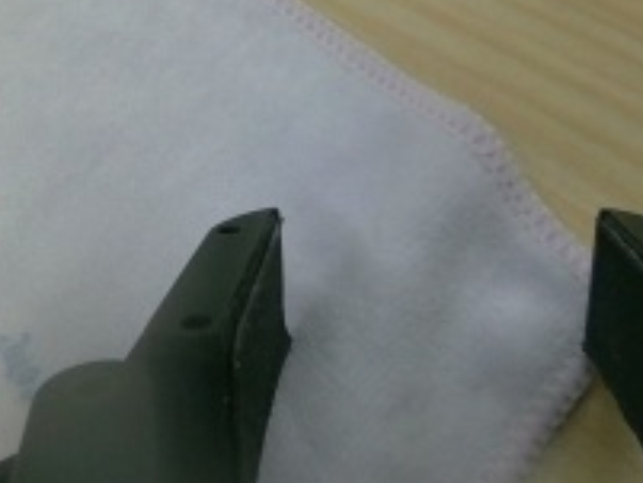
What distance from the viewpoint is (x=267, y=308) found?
8.6cm

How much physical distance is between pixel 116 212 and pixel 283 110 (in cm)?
3.5

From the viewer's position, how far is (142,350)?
69 millimetres

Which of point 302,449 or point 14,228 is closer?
point 302,449

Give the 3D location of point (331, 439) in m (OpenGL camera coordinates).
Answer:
(0.001, -0.026, -0.090)

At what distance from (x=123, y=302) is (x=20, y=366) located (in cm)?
1.6

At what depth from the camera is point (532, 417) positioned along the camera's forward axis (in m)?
0.10

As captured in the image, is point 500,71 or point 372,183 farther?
point 500,71

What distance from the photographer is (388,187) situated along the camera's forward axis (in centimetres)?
10.6

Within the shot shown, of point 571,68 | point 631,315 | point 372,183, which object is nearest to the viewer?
point 631,315

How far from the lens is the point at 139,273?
10.5 centimetres

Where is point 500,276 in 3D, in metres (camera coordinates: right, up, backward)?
(0.025, -0.005, -0.096)

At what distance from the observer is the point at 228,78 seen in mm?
135

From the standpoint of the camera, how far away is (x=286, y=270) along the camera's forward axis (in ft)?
0.34

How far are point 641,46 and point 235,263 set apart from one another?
9.5cm

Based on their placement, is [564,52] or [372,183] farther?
[564,52]

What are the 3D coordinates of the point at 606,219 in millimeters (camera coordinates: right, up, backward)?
(37, 3, -88)

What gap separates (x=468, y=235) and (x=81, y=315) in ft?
0.19

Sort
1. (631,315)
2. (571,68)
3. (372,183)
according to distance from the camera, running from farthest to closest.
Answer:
(571,68), (372,183), (631,315)

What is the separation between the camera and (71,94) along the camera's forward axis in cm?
13.9

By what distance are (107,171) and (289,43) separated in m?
0.05

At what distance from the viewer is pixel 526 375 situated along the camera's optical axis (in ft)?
0.30

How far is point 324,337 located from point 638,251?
0.139 ft
